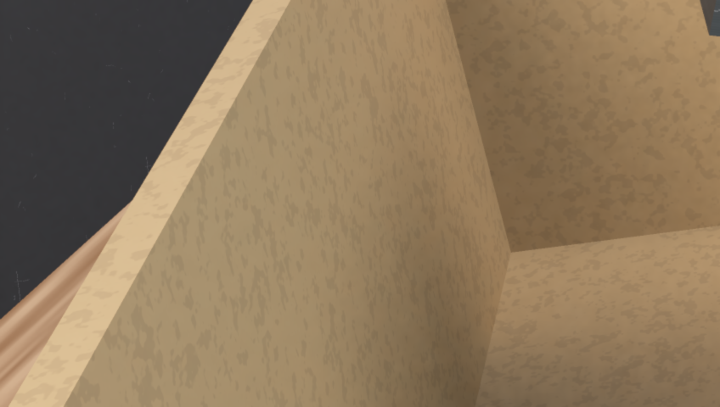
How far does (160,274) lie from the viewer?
0.820ft

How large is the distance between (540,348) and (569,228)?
0.05 meters

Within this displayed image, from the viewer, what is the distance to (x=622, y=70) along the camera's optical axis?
432mm

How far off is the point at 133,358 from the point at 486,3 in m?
0.21

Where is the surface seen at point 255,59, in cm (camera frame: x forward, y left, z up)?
(30.0, 1.7, 2.4)

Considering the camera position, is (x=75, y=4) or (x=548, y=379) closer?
(x=548, y=379)

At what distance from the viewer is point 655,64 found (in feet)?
1.41

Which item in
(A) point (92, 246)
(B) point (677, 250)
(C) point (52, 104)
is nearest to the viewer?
(B) point (677, 250)

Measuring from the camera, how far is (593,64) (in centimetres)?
43.3

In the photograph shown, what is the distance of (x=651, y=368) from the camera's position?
0.40 m

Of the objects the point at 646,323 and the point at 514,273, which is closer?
the point at 646,323

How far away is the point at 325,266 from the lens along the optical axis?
31.9cm

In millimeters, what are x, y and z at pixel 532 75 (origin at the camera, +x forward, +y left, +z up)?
(437, -41, 30)

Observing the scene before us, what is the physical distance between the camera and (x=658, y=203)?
44.8 centimetres

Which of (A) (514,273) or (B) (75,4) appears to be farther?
(B) (75,4)

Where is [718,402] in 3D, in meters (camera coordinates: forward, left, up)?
(0.384, -0.075, -0.042)

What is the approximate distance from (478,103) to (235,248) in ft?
0.57

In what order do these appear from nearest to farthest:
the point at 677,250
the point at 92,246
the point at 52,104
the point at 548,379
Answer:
the point at 548,379
the point at 677,250
the point at 92,246
the point at 52,104

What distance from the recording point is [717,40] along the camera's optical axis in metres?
0.42

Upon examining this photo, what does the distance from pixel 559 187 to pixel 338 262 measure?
0.446 feet

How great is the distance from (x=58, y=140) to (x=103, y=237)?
46.2 centimetres

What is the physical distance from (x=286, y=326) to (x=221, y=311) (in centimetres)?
2.8

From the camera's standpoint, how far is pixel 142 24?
104.9 centimetres
